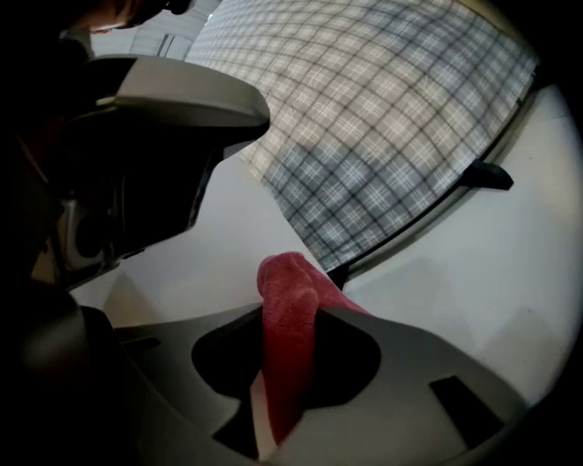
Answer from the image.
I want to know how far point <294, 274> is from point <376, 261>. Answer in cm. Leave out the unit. 33.4
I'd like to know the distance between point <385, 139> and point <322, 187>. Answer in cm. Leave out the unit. 18.5
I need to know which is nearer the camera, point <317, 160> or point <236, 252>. point <236, 252>
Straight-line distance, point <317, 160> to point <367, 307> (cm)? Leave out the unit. 36.1
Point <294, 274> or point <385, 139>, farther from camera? point <385, 139>
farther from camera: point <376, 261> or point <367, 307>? point <376, 261>
